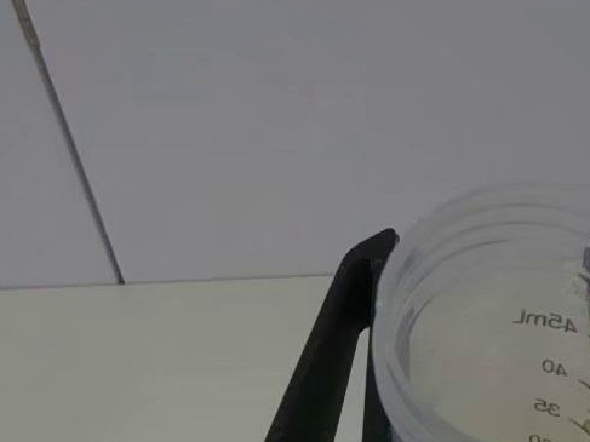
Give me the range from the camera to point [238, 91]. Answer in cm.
Its depth is about 36.0 centimetres.
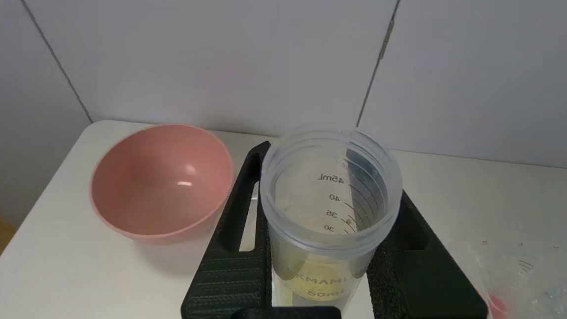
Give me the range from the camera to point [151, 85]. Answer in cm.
Its depth is about 42.3 centimetres.
